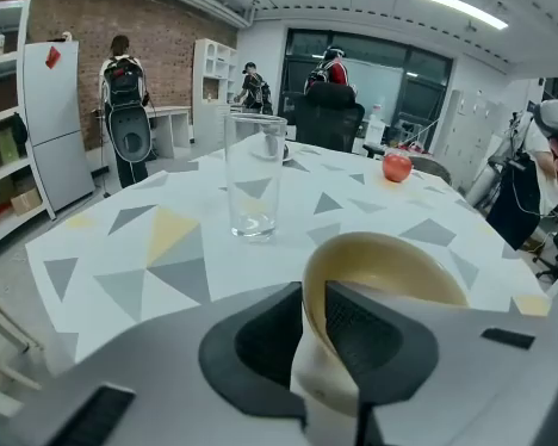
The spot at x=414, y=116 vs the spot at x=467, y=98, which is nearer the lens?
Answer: It looks like the spot at x=467, y=98 is nearer.
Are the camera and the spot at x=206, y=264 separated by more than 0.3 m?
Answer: No.
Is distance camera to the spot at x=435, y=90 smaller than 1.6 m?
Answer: No.
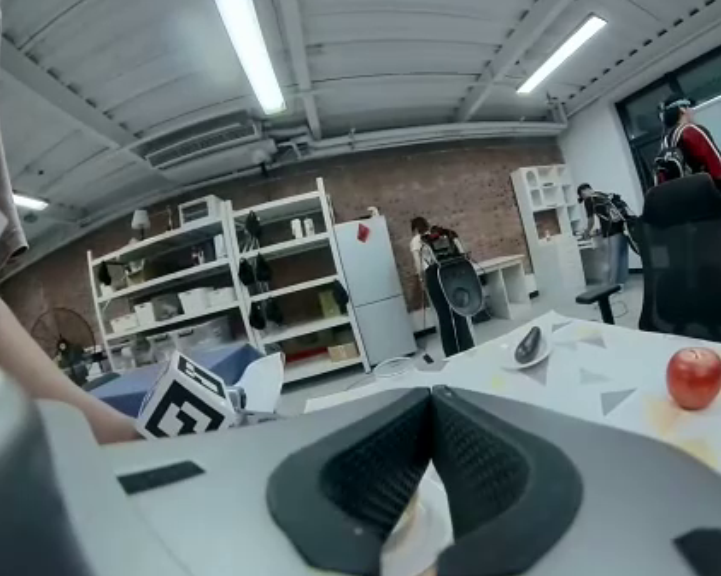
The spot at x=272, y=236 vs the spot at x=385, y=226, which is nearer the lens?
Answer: It looks like the spot at x=385, y=226 is nearer.
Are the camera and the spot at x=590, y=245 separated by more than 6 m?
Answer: No.
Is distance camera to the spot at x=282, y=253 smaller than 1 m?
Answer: No.
